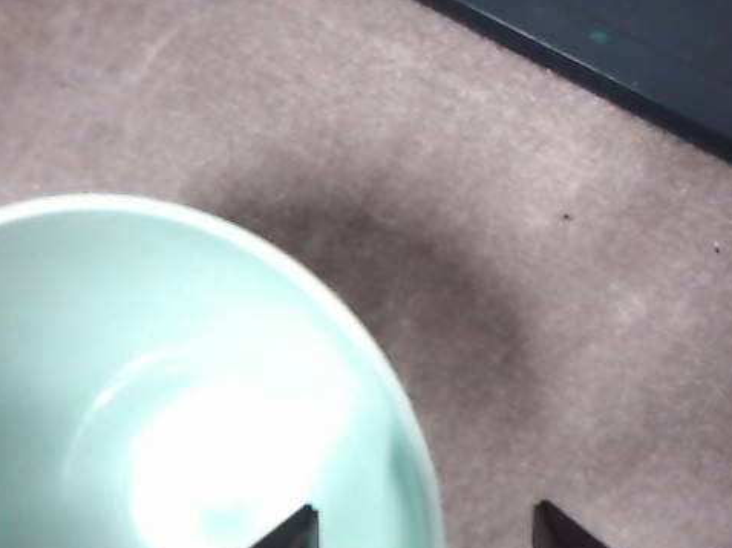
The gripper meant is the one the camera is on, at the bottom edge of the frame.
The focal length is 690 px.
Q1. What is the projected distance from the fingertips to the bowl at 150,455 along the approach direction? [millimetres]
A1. 42 mm from the fingertips.

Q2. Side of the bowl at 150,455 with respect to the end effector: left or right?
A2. From what I can see, left.

